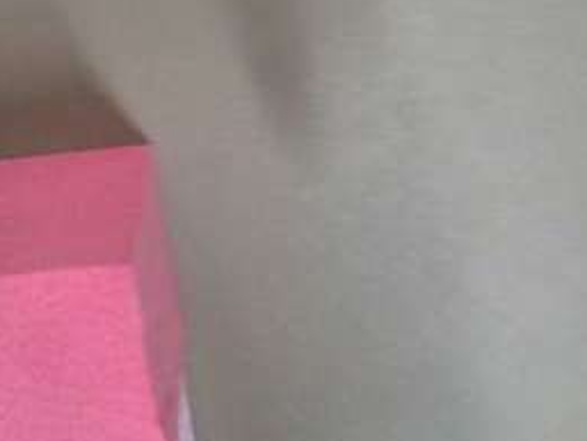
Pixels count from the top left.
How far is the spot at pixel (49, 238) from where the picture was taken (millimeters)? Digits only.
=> 185
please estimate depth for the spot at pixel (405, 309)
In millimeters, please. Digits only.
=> 254
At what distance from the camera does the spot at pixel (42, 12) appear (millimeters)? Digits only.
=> 208
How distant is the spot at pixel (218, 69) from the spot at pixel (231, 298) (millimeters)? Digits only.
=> 66
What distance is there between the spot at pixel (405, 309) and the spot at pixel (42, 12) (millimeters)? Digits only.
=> 126
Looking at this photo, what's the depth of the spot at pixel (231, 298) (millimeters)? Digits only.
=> 248
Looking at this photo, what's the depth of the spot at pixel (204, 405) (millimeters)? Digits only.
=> 265
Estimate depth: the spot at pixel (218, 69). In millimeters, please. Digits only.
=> 218
